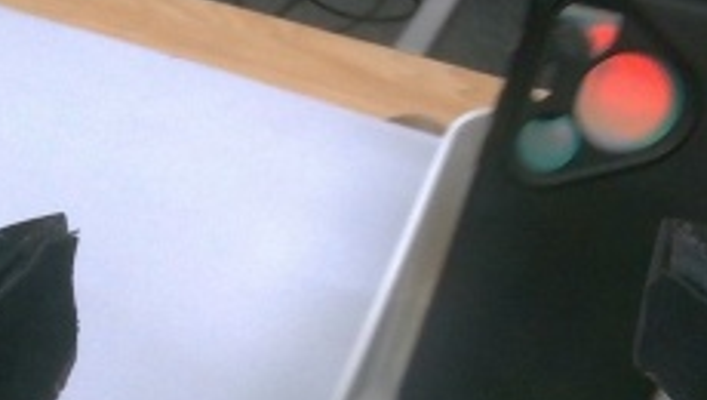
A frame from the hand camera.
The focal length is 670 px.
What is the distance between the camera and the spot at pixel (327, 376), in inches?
about 10.4 in
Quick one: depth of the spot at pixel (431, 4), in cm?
about 163.9 cm
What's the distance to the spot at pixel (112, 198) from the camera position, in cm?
about 31.5 cm
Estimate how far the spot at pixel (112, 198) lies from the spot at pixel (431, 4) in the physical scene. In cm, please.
about 143.6 cm
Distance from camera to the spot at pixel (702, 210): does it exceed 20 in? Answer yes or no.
no
